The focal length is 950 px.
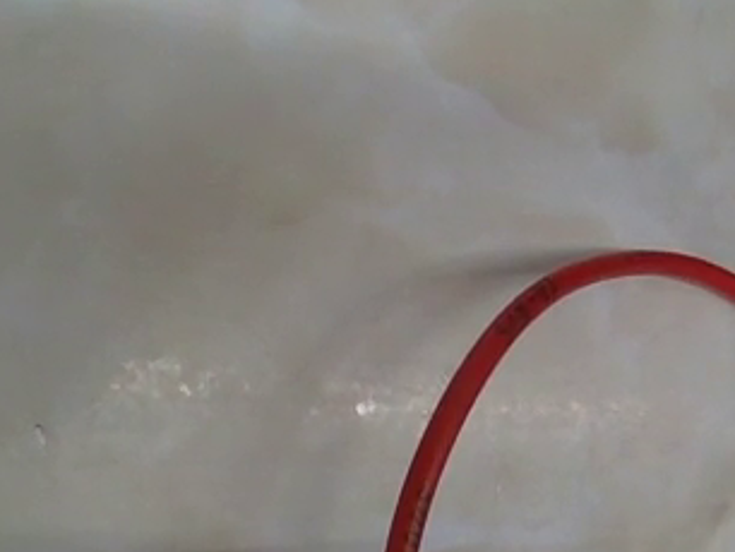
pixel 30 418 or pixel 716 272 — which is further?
pixel 716 272

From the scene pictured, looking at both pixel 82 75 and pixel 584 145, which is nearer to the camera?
pixel 82 75

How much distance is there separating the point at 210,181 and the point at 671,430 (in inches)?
2.80

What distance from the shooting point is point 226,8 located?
0.351 ft

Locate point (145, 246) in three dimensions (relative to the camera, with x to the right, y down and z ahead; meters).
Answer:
(-0.024, -0.003, 0.103)

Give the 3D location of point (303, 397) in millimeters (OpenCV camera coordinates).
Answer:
(-7, 14, 109)

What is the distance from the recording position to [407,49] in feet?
0.378

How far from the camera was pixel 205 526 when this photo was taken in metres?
0.104

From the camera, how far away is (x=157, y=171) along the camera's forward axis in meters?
0.104

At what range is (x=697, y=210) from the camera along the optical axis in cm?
13.2

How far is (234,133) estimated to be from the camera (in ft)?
0.351

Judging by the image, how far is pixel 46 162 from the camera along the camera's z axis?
99 millimetres

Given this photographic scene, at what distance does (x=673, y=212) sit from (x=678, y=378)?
0.023m

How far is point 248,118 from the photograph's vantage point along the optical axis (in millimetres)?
108

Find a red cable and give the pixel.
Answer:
[652, 260]
